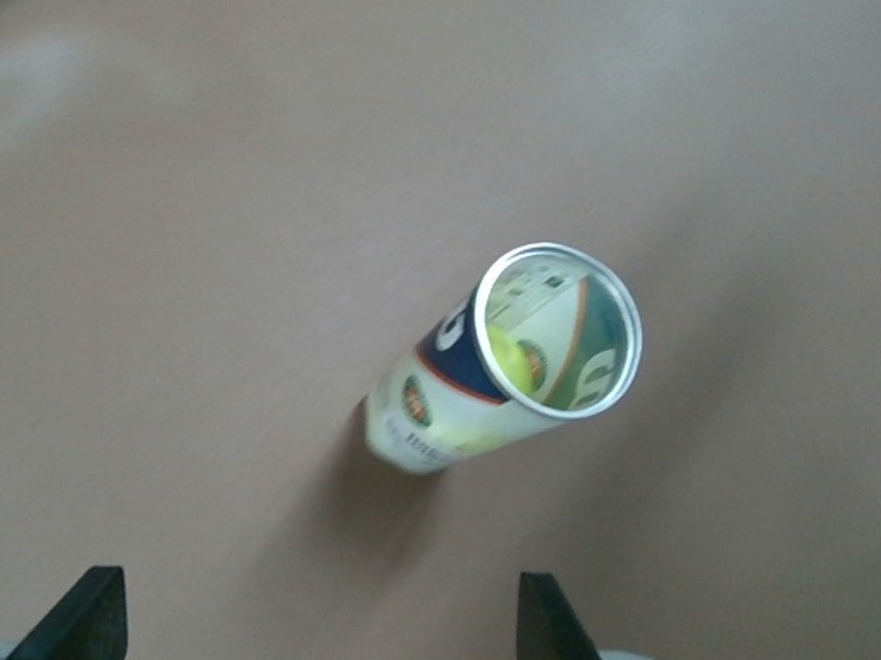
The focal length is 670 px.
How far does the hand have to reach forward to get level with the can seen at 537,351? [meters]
0.170 meters
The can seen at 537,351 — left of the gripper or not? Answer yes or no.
No
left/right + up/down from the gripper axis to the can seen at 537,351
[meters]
Right by 0.095 meters; up by 0.051 meters
